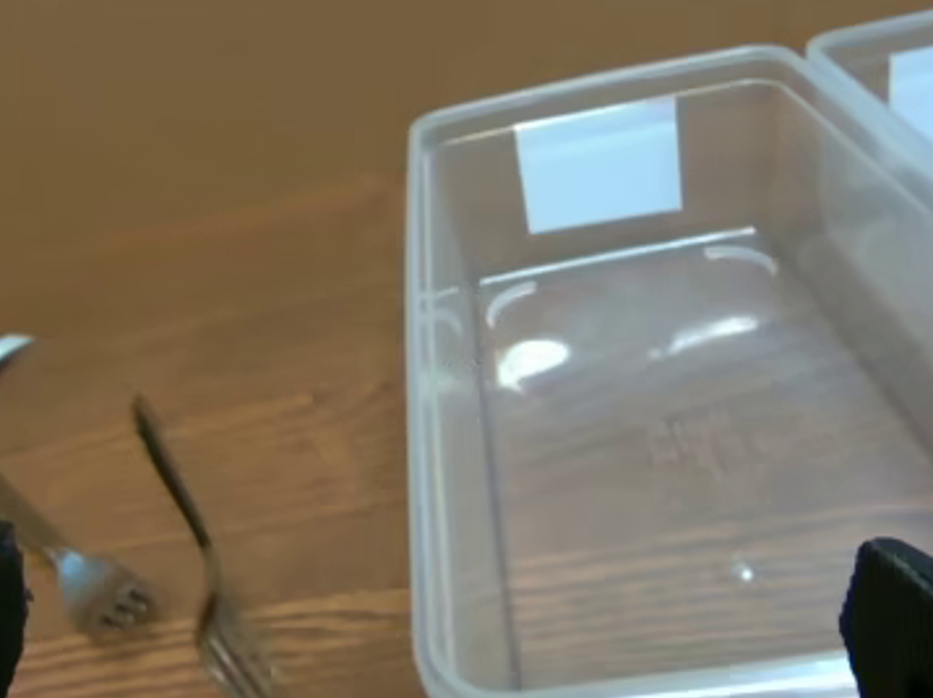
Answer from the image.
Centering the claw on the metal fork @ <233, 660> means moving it 7 cm to the left and 18 cm down.
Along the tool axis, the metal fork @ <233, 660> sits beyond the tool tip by 13 cm.
